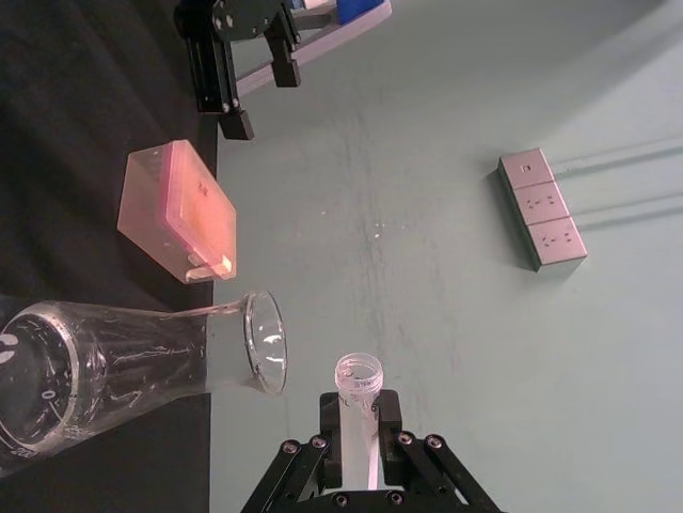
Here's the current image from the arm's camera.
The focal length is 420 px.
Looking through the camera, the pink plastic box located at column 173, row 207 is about 33 cm away.
